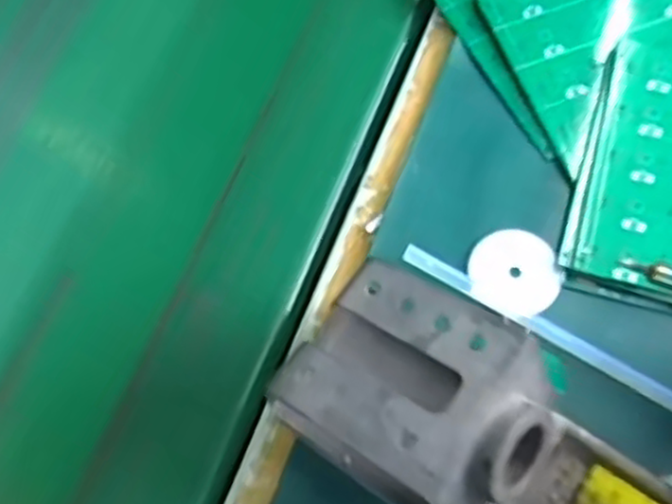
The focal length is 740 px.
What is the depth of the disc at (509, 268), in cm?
33.7
